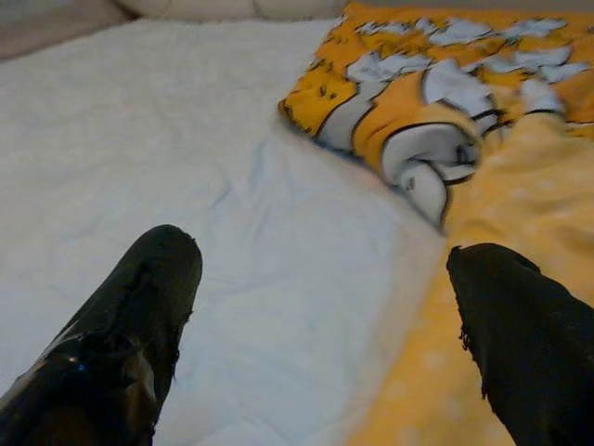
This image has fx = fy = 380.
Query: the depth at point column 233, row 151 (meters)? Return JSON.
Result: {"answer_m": 0.481}
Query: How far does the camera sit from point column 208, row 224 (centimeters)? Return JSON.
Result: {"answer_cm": 37.2}
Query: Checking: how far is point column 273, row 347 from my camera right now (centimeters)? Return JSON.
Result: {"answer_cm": 26.4}
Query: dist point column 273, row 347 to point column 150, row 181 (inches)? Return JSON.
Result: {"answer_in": 10.7}
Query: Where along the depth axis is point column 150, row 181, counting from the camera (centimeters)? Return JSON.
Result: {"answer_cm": 44.3}
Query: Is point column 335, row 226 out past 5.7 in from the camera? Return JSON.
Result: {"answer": true}
